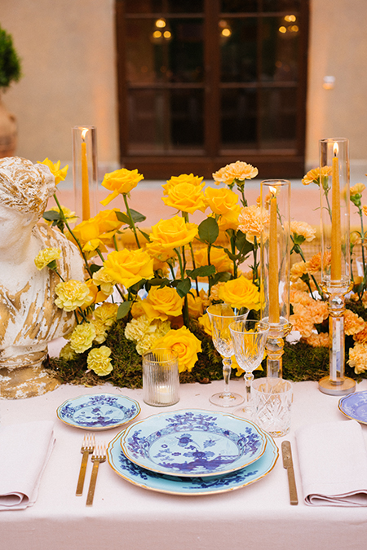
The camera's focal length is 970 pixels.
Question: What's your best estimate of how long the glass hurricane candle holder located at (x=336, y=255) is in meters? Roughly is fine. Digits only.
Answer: 0.5

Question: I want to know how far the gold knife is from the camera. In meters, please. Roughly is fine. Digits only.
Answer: 1.7

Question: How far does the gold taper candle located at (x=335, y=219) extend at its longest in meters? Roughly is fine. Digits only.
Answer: 0.3

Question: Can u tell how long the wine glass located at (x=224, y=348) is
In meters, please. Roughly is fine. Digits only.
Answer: 0.2

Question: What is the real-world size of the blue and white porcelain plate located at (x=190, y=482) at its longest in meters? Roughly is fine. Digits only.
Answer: 0.3

